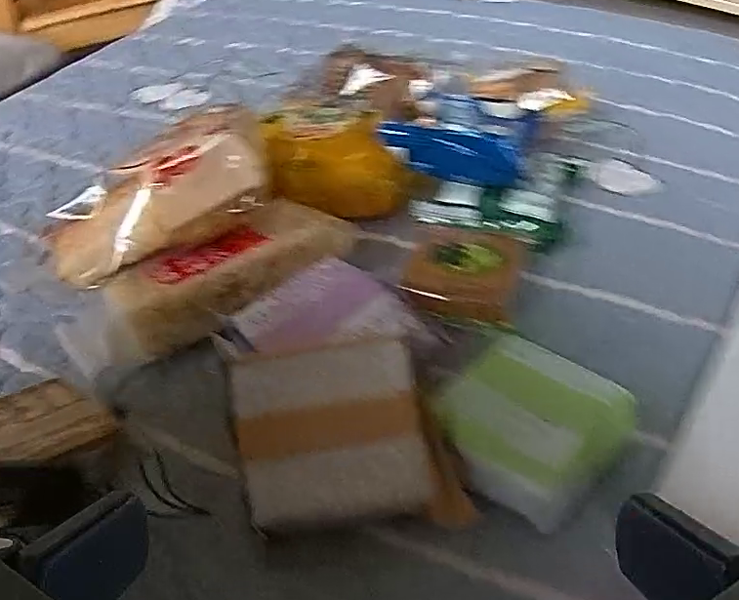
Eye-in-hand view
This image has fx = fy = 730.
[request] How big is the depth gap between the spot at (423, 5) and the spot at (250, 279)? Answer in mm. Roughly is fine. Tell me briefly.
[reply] 301 millimetres behind.
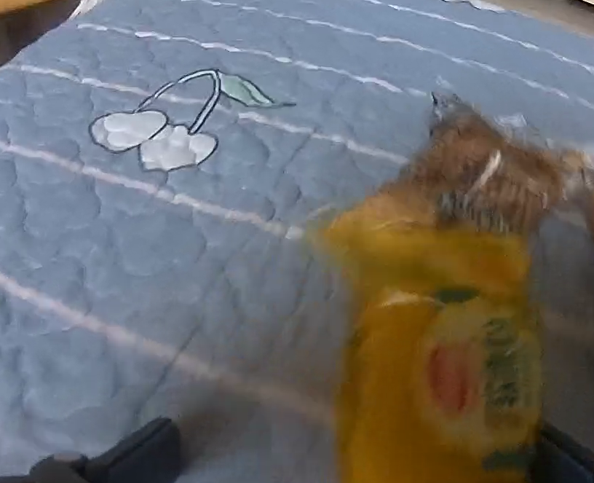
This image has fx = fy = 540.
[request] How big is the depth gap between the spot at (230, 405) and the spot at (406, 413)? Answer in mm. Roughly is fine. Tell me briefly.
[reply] 37 millimetres behind.
